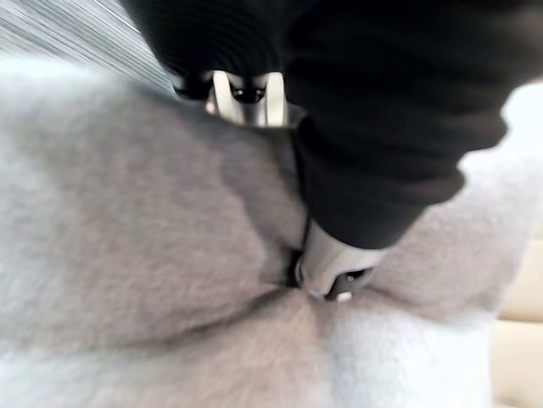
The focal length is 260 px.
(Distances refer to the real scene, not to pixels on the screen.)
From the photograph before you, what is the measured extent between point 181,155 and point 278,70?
0.043 metres

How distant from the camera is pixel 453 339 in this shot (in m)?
0.108

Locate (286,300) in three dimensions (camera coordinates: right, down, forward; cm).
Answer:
(0.3, 3.6, 10.2)

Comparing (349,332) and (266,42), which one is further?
(349,332)

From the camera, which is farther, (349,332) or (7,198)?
(349,332)

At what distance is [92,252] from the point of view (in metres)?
0.078

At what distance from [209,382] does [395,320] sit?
0.247 ft

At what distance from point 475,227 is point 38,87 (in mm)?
151

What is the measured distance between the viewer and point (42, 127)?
0.076m

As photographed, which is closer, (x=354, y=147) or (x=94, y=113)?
(x=354, y=147)

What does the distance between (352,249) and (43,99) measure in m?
0.104

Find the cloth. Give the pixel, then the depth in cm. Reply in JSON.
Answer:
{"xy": [128, 221], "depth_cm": 8.2}

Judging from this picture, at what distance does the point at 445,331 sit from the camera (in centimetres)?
10.8

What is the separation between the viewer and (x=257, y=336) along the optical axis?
94mm

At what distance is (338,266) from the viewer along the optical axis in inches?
3.37

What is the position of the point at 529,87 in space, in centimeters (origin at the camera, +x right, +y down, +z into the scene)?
(13.1, -6.5, 13.4)

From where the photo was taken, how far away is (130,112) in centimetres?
8.3

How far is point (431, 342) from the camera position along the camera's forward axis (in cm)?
10.5
